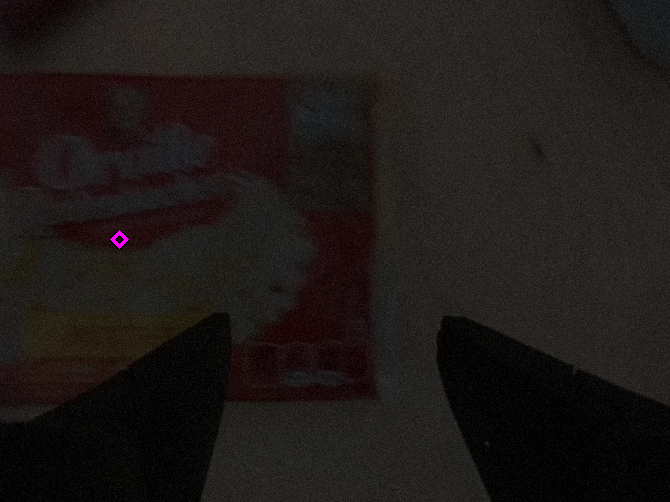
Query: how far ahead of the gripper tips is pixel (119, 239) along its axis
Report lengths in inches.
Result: 1.1 inches
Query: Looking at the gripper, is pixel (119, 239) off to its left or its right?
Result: left
